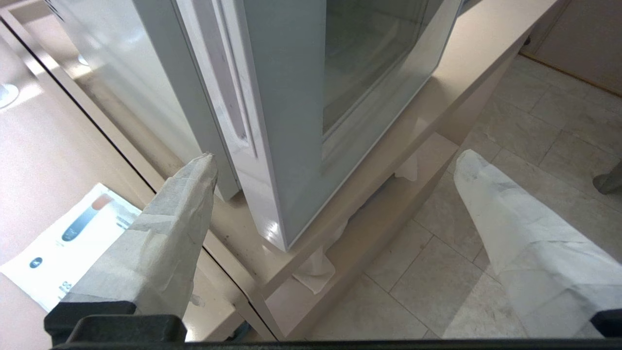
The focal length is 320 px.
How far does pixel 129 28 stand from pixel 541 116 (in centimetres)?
198.9

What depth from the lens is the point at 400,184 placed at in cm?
97.9

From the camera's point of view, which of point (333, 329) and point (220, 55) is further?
point (333, 329)

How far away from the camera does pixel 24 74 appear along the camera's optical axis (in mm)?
514

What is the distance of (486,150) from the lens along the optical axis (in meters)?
1.54

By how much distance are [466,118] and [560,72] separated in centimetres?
136.6

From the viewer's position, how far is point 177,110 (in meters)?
0.25

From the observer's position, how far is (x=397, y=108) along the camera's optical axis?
440mm

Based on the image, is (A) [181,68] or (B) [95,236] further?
(B) [95,236]

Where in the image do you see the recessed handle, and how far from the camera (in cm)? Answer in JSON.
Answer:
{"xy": [228, 97], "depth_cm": 17.6}

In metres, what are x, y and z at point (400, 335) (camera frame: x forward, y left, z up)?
(1.115, -0.320, -0.551)

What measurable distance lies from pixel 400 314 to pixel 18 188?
1147 millimetres

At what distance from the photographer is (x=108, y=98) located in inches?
18.96

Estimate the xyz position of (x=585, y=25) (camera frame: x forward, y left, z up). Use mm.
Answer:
(1625, -1428, 805)

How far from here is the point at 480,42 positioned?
56.2cm

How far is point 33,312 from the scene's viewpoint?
30.5 centimetres

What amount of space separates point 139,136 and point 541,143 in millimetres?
1794
